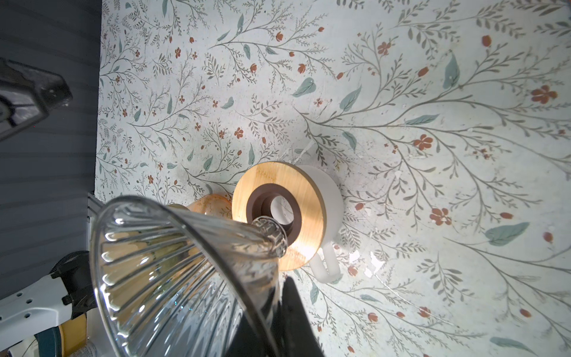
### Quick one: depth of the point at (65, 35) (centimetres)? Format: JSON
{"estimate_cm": 45.9}

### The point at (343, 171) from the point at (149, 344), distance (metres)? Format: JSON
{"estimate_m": 0.230}

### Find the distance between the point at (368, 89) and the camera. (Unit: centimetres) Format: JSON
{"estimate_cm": 23.3}

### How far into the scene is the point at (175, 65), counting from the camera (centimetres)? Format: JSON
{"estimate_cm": 37.6}

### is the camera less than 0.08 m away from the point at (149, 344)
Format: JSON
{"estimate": false}

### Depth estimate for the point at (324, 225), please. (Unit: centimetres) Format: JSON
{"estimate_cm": 17.0}

